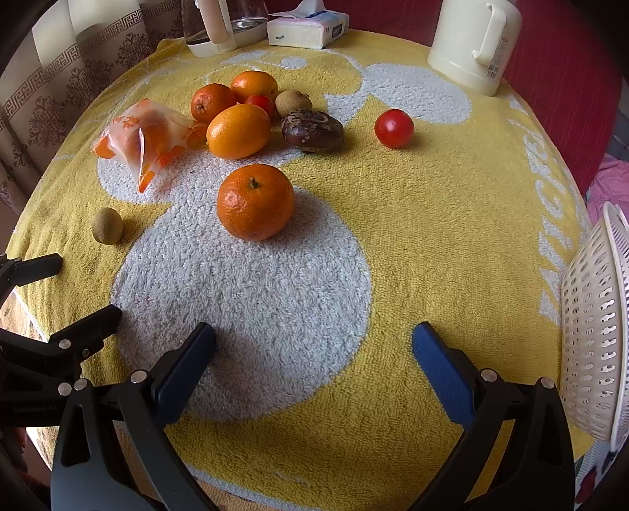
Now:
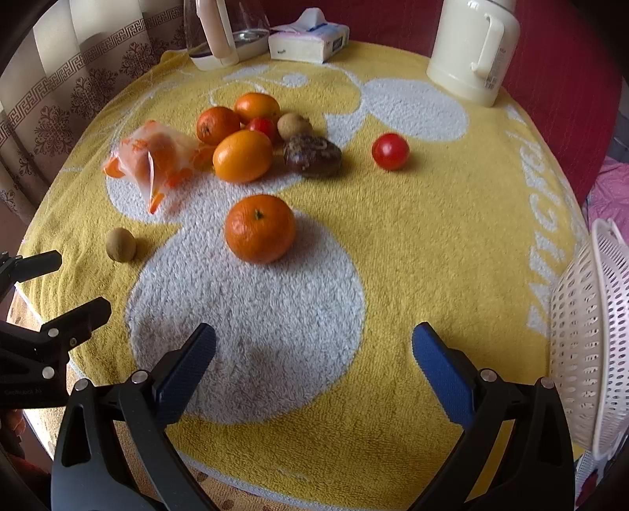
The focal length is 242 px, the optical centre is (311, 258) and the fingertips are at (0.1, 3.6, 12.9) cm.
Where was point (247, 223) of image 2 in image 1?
[241, 193]
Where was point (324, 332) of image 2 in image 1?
[326, 316]
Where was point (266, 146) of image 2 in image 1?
[263, 119]
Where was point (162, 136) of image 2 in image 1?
[155, 113]
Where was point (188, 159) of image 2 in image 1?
[181, 136]
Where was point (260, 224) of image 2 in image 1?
[255, 194]
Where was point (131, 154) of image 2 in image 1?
[121, 131]
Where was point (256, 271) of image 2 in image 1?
[250, 249]
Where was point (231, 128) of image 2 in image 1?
[227, 104]
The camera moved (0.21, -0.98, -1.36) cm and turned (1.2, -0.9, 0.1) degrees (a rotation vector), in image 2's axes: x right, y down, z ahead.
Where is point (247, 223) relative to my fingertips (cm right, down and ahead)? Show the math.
In image 1: (241, 193)
Lens distortion: too large to triangulate
Depth by eye ≈ 12.1 cm
Right of the camera = (x - centre x) * depth / focal length = (247 - 311) * 12.1 / 242 = -3.2 cm
Down from the camera = (y - centre y) * depth / focal length = (223 - 258) * 12.1 / 242 = -1.8 cm
Offset = (right, down, depth) - fingertips = (-3.2, -1.8, 12.1) - (0.1, 3.6, 12.9) = (-3.3, -5.4, -0.8) cm
Is that point where the fingertips would close? no
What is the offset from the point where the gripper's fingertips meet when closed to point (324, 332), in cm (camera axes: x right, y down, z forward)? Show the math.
In image 1: (326, 316)
Lens distortion: too large to triangulate
Depth by eye ≈ 12.7 cm
Right of the camera = (x - centre x) * depth / focal length = (324 - 311) * 12.7 / 242 = 0.7 cm
Down from the camera = (y - centre y) * depth / focal length = (332 - 258) * 12.7 / 242 = 3.9 cm
Offset = (right, down, depth) - fingertips = (0.7, 3.9, 12.7) - (0.1, 3.6, 12.9) = (0.6, 0.3, -0.2) cm
Is that point where the fingertips would close? yes
